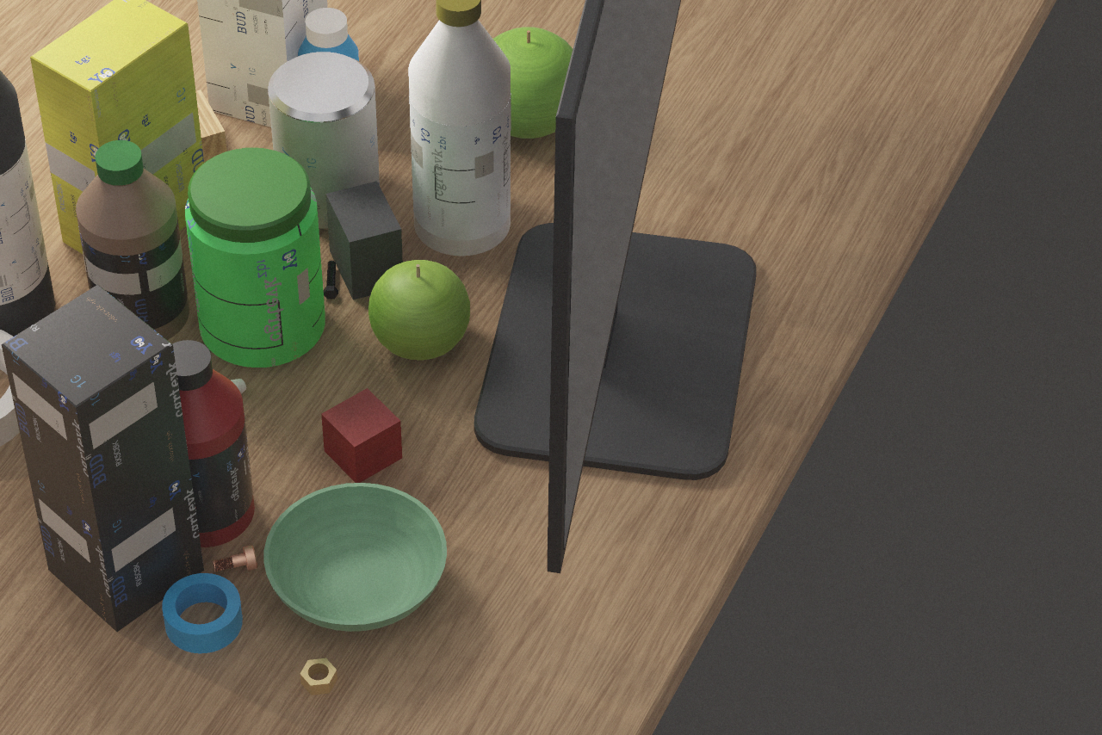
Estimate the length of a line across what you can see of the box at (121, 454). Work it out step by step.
True size ≈ 10.0 cm
Endpoints: (28, 474), (186, 441)
Apparent size = √((186 − 28)² + (474 − 441)²) = 161 px
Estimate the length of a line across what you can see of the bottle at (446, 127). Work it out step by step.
True size ≈ 6.8 cm
Endpoints: (411, 127), (510, 127)
Apparent size = 510 − 411 = 99 px
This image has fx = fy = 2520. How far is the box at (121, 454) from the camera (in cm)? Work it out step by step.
Depth = focal length × true size ÷ apparent size = 2520 × 10.0 ÷ 161 = 156.5 cm
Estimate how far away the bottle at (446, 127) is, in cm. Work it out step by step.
Depth = focal length × true size ÷ apparent size = 2520 × 6.8 ÷ 99 = 173.1 cm
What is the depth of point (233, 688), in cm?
153.0
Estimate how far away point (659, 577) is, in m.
1.593
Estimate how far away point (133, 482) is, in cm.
148.5
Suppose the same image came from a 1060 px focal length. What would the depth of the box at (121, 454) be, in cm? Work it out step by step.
Depth = focal length × true size ÷ apparent size = 1060 × 10.0 ÷ 161 = 65.8 cm
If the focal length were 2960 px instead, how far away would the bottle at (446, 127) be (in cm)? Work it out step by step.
Depth = focal length × true size ÷ apparent size = 2960 × 6.8 ÷ 99 = 203.3 cm
